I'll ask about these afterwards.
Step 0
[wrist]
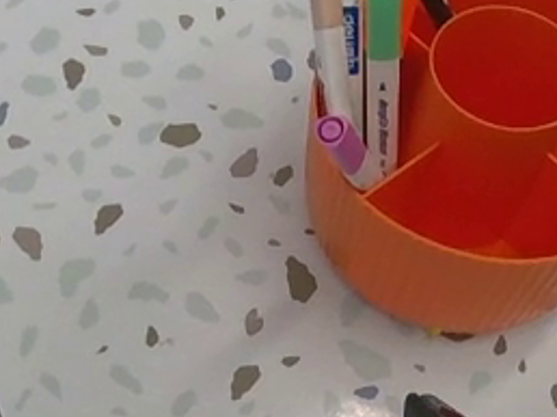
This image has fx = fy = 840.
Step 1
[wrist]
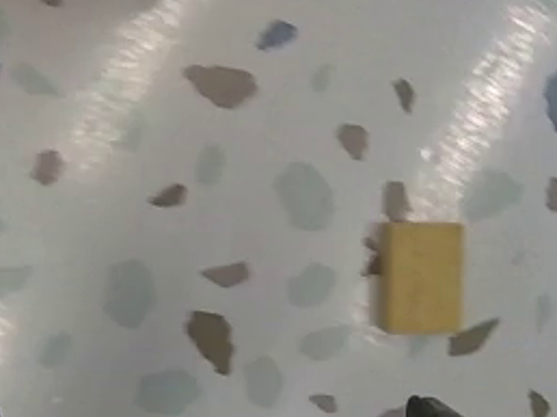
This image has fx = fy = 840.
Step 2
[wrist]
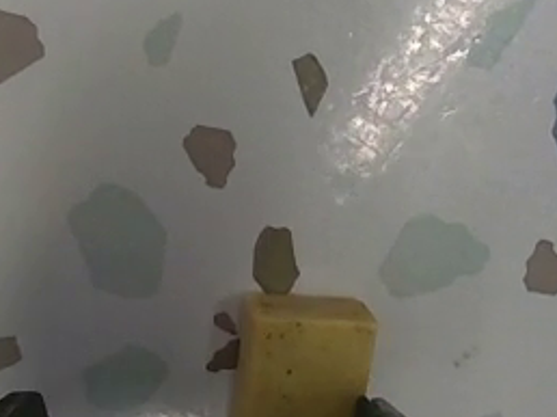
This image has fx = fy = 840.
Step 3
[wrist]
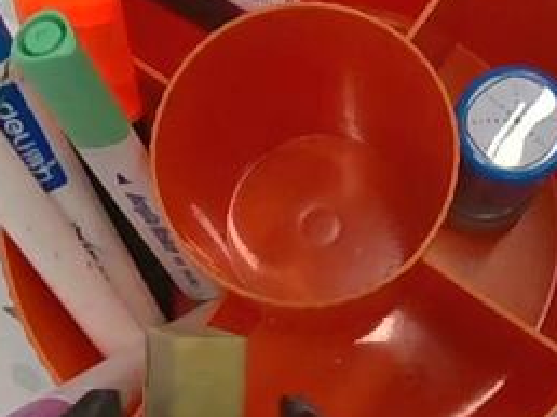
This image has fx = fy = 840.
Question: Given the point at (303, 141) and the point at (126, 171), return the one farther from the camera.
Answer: point at (303, 141)

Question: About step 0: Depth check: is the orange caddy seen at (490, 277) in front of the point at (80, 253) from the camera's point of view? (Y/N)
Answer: Y.

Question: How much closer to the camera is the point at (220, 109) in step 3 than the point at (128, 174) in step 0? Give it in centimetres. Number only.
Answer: 23.5

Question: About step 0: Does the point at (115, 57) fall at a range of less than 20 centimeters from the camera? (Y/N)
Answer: N.

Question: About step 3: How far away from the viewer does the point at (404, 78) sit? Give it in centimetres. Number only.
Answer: 17.9

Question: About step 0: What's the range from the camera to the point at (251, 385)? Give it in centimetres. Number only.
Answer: 38.1

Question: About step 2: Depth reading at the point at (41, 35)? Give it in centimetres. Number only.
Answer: 13.6

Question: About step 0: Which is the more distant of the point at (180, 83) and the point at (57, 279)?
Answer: point at (180, 83)

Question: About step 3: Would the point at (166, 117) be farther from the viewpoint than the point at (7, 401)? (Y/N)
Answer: N.

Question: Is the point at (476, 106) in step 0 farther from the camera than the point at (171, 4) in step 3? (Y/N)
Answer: Y.

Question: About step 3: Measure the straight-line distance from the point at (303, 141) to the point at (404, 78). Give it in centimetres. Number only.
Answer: 6.0

